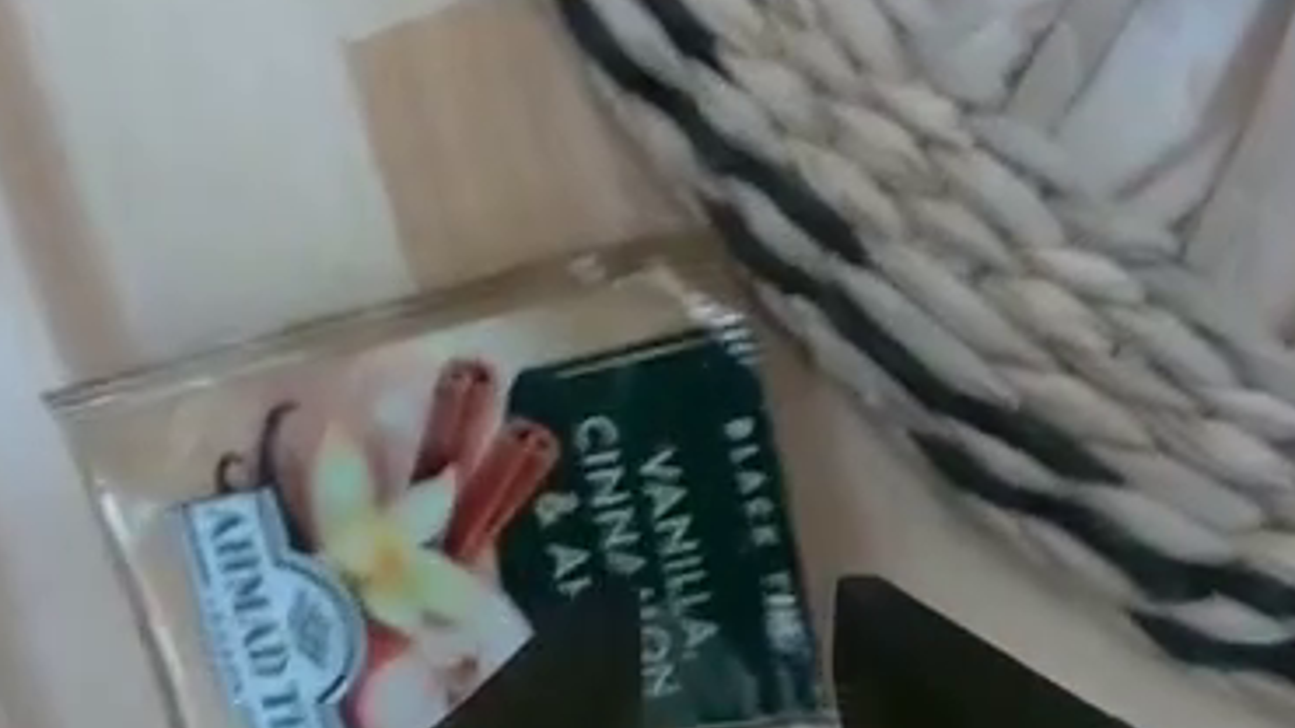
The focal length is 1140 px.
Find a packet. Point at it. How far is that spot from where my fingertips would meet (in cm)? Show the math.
Where the fingertips would meet: at (741, 606), depth ~ 10.9 cm
Packet: at (481, 449), depth ~ 12.4 cm
Forward = object depth - fingertip depth = 12.4 - 10.9 = 1.5 cm
Right of the fingertips ~ -2.7 cm
Down from the fingertips ~ -1.4 cm
Total distance = sqrt(forward**2 + right**2 + down**2) = sqrt(1.5**2 + (-2.7)**2 + (-1.4)**2) = 3.4 cm
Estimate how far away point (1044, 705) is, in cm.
7.7
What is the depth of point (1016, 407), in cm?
11.6
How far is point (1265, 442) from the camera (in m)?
0.112
